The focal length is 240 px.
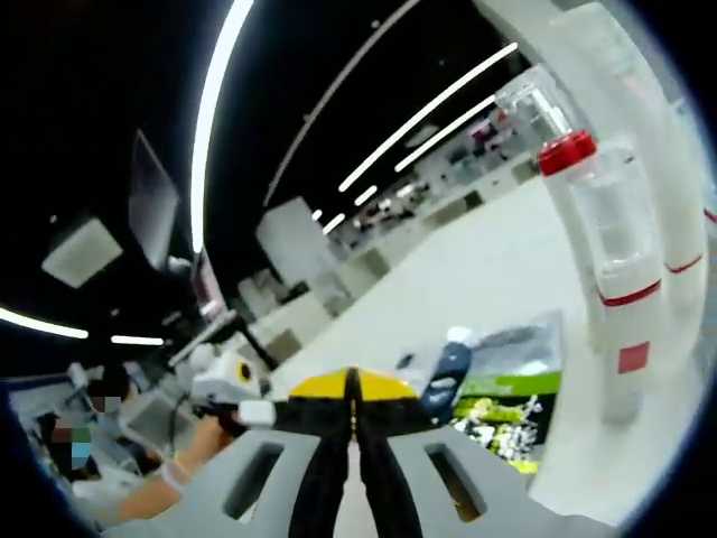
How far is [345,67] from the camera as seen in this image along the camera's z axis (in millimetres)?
2023

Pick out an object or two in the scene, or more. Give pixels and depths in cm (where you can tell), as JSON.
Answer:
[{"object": "dark blue tube", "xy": [448, 367], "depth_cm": 19.1}, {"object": "red cap", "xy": [568, 152]}]

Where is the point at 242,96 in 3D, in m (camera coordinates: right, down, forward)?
(-1.274, -1.935, 1.943)

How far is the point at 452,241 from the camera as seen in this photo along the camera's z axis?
0.633m

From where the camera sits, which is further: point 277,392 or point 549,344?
point 277,392

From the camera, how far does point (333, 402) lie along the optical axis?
0.077 meters

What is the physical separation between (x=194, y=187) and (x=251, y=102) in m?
1.243

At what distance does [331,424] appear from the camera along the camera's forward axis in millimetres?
65

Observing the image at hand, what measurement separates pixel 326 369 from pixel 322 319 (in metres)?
1.822

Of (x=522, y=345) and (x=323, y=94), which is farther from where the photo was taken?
(x=323, y=94)

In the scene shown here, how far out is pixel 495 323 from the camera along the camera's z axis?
202 millimetres

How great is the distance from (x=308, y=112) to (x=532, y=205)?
10.213 feet

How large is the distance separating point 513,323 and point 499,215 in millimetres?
465

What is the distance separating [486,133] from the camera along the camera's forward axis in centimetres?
346.1

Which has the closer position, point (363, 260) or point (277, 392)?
point (277, 392)

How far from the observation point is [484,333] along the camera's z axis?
0.653 feet

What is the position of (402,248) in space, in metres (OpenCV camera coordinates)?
(0.573, -0.245, 2.852)

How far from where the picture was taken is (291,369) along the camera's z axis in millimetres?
464
